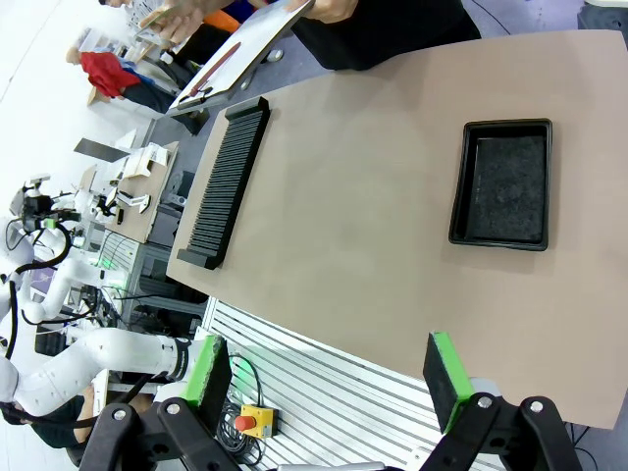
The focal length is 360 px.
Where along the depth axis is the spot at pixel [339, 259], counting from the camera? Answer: approx. 0.622 metres
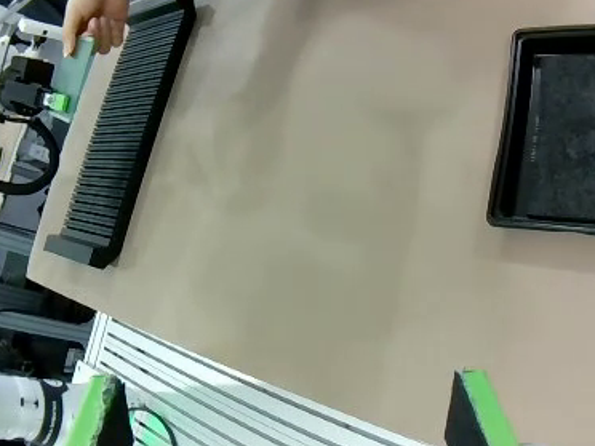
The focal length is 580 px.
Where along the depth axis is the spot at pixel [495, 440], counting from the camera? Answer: approx. 0.106 metres
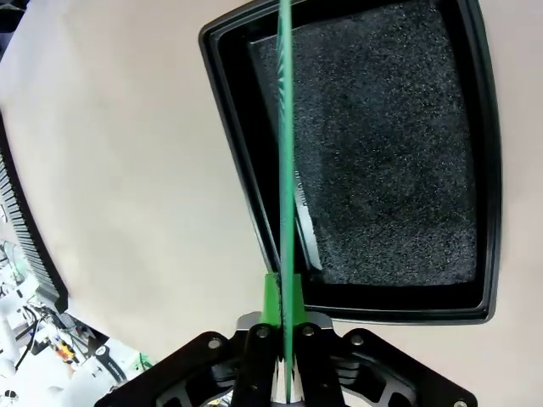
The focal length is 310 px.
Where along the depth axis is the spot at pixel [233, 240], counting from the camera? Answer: approx. 0.235 metres
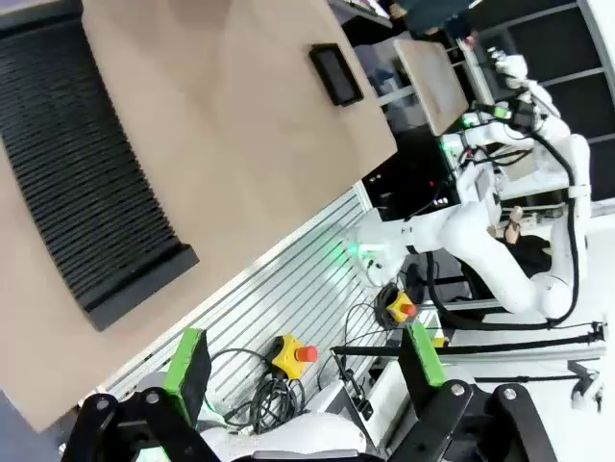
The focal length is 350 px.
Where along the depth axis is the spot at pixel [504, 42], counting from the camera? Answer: approx. 3.479 metres
